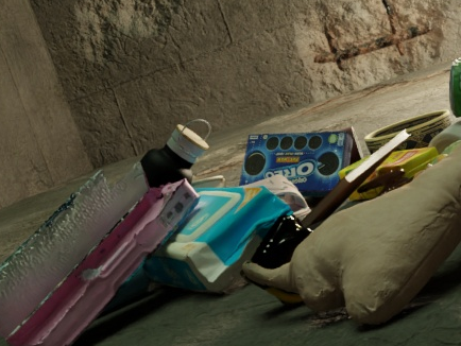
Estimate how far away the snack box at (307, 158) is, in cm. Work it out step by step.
Opposite edges: (242, 165), (361, 157)
Actual size across the line of sight ≈ 15.4 cm
Size in the image = sqrt((361 - 242)^2 + (165 - 157)^2) = 119 px
Focal length ≈ 970 px
Depth = focal length * actual size / size in the image = 970 * 15.4 / 119 = 125.5 cm
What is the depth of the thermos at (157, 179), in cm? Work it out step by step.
Opposite edges: (193, 120), (99, 277)
Actual size across the line of sight ≈ 20.6 cm
Size in the image = sqrt((193 - 99)^2 + (277 - 120)^2) = 183 px
Depth = focal length * actual size / size in the image = 970 * 20.6 / 183 = 109.2 cm
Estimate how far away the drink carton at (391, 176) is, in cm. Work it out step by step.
Opposite edges: (344, 177), (437, 149)
Actual size across the line of sight ≈ 11.4 cm
Size in the image = sqrt((437 - 344)^2 + (177 - 149)^2) = 97 px
Depth = focal length * actual size / size in the image = 970 * 11.4 / 97 = 114.0 cm
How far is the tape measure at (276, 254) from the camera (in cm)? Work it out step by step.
Opposite edges: (310, 229), (267, 292)
Actual size across the line of sight ≈ 6.3 cm
Size in the image = sqrt((310 - 267)^2 + (292 - 229)^2) = 76 px
Depth = focal length * actual size / size in the image = 970 * 6.3 / 76 = 80.4 cm
